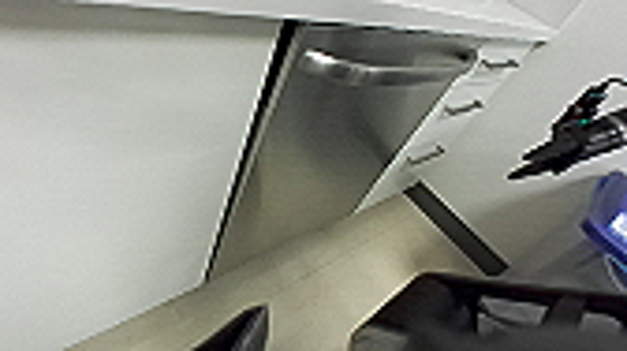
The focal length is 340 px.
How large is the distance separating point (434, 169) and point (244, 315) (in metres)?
1.538

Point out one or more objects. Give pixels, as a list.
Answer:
- dishwasher [326,151]

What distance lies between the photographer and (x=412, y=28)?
581 millimetres

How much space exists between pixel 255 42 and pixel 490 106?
3.732 ft

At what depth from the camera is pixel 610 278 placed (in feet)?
2.366

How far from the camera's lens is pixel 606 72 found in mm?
1032

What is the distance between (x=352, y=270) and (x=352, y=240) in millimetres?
136

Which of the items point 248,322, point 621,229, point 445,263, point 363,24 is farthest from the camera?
point 445,263

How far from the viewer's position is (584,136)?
0.561 meters

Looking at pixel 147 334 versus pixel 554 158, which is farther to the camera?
pixel 147 334

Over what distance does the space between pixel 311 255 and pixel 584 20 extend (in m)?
1.150

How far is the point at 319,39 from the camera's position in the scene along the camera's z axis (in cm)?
46.4

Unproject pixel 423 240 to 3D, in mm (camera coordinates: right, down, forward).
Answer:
(484, 287, 1489)

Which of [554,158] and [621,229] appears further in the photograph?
[621,229]

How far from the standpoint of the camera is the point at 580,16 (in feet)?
3.419

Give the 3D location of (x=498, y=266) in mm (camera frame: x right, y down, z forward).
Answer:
(780, 386, 1429)

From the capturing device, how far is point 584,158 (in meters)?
0.580

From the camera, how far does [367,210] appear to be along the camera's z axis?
1.495 m
